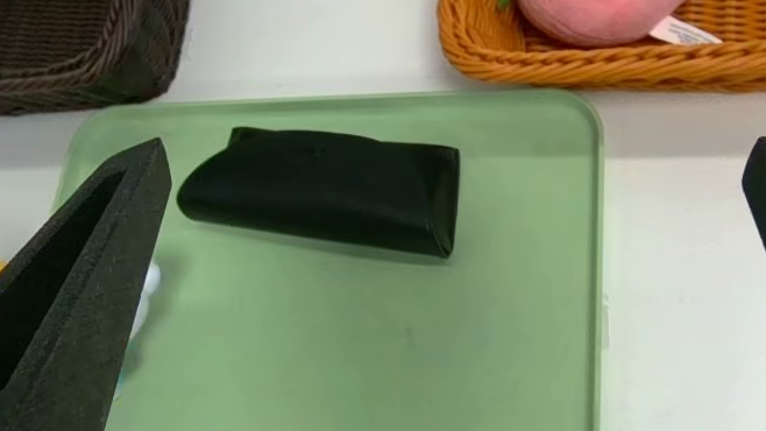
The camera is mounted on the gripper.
Question: will need to grip the black pouch at (333, 186), how wide is it
Report lengths in cm.
Answer: approx. 6.5 centimeters

Question: Could you estimate how far the black pouch at (333, 186) is from the camera, in cm?
Answer: approx. 45.0 centimeters

Question: How long is the black pouch at (333, 186) please, in cm?
Answer: approx. 16.7 centimeters

Question: Need depth of the green tray at (354, 402) from the camera. Report lengths in cm.
Answer: approx. 43.8 centimeters

